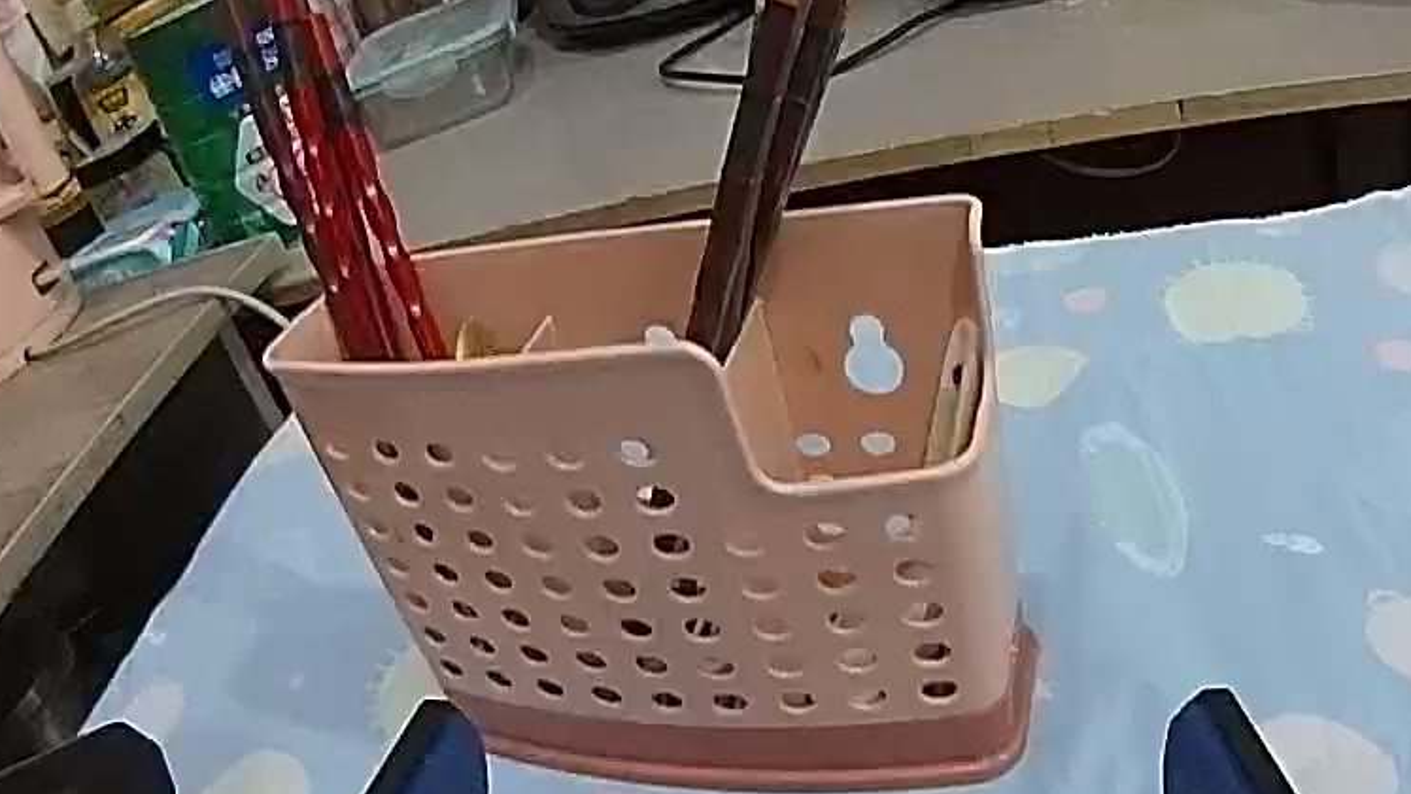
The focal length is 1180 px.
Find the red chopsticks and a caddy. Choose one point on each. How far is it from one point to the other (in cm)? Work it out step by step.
Red chopsticks: at (327, 172), depth ~ 31.0 cm
Caddy: at (660, 541), depth ~ 27.9 cm
Difference in the image plane ~ 14.4 cm
Depth difference = 31.0 - 27.9 = 3.1 cm
Straight-line distance = sqrt(difference in the image plane**2 + depth difference**2) = sqrt(14.4**2 + 3.1**2) = 14.7 cm
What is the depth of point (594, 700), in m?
0.32
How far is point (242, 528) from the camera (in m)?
0.49
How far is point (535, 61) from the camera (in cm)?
94.4
